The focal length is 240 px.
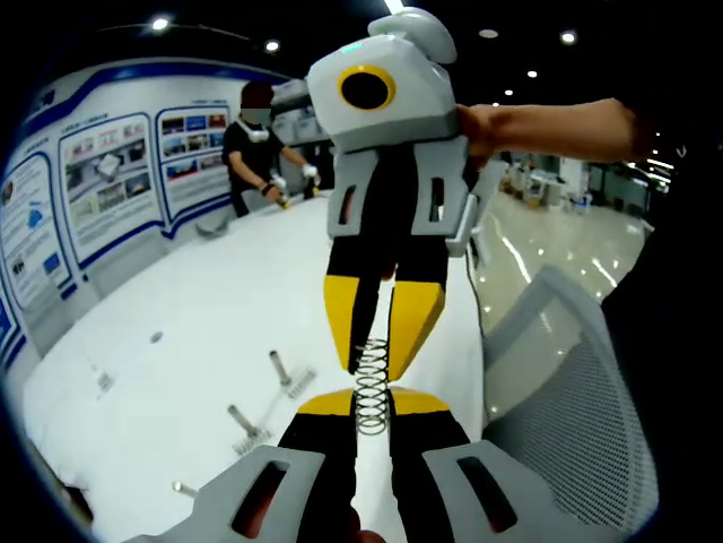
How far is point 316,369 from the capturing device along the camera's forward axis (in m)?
0.313

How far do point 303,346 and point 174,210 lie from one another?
2235mm

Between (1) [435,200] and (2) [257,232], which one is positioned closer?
(1) [435,200]

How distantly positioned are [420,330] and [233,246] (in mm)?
886

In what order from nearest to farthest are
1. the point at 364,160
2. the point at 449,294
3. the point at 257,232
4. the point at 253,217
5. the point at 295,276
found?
the point at 364,160 < the point at 449,294 < the point at 295,276 < the point at 257,232 < the point at 253,217

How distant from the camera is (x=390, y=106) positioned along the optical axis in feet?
0.315

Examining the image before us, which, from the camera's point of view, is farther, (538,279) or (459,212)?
(538,279)

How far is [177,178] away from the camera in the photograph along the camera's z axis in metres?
1.587

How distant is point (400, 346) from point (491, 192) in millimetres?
1147

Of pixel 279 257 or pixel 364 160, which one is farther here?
pixel 279 257

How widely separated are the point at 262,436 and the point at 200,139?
264.0 cm

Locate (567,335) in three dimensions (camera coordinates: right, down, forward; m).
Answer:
(0.240, 0.069, 0.203)

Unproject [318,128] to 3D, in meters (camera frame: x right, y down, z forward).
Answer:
(-0.508, -1.603, 2.197)

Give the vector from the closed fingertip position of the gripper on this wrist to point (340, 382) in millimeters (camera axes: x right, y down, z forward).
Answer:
(-36, 80, 177)

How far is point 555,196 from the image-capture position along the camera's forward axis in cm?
369.3

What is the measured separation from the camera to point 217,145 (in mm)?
1922

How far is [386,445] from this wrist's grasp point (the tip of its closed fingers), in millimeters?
156

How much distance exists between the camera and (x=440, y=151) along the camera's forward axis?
0.113m

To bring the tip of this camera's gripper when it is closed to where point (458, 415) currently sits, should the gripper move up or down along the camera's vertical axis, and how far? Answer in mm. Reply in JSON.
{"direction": "down", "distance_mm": 103}

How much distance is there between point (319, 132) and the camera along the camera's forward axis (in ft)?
7.291

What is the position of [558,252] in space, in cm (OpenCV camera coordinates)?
(235.4, -29.8, 221.3)

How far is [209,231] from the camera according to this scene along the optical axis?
2.867 ft

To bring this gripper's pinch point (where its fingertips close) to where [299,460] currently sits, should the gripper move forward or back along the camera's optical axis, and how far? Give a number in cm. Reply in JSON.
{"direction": "back", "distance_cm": 6.6}

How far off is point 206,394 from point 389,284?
0.397m

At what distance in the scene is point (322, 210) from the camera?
114.3 cm

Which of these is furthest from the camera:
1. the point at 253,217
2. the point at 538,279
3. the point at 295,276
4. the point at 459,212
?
the point at 253,217

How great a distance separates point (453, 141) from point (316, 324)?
355 mm
